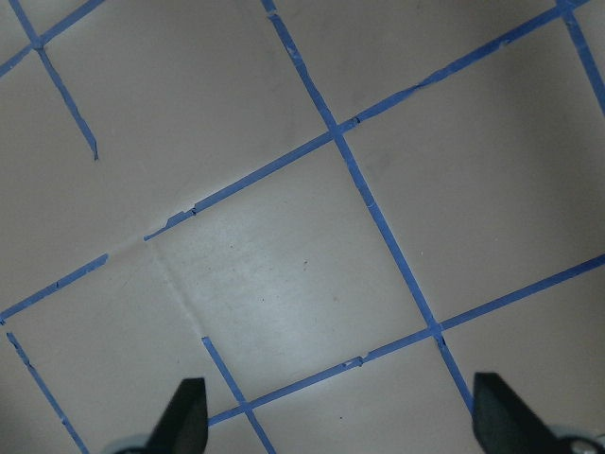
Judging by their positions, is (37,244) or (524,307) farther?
(37,244)

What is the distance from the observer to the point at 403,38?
1.390 feet

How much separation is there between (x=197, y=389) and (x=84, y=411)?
0.543 meters

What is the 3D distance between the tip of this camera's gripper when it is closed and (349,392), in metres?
0.384

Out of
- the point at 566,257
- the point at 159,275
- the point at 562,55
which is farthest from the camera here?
the point at 159,275

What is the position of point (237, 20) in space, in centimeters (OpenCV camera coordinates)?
(-6.7, -20.7, 44.1)

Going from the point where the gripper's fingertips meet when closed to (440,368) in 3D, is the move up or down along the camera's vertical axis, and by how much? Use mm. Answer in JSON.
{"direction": "down", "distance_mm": 101}

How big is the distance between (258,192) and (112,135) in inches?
6.85

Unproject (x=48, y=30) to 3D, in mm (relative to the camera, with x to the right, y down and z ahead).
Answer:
(-275, -211, 470)

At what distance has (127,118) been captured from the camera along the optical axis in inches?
18.87

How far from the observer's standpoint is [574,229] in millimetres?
441

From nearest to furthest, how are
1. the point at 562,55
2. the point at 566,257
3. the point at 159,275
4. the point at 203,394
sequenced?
the point at 203,394, the point at 562,55, the point at 566,257, the point at 159,275

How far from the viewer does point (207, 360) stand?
0.532 m

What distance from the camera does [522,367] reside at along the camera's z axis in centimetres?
48.0

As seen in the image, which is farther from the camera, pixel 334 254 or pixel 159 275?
pixel 159 275

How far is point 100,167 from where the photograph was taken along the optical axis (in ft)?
1.628

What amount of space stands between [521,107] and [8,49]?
54.4cm

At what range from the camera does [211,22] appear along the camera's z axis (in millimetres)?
445

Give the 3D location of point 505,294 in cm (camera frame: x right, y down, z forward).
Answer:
(21.3, 7.2, 46.5)

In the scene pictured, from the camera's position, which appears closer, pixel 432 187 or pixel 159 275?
pixel 432 187

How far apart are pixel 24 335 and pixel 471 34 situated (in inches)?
24.66

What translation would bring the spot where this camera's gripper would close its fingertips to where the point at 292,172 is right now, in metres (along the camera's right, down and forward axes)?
(-0.024, -0.116, 0.307)

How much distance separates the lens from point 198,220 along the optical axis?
494 mm

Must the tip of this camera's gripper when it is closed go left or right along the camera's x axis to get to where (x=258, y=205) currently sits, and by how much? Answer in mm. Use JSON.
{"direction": "left", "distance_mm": 62}

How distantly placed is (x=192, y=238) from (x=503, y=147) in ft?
1.124

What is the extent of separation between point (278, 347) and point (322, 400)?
84 mm

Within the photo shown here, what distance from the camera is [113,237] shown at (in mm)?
513
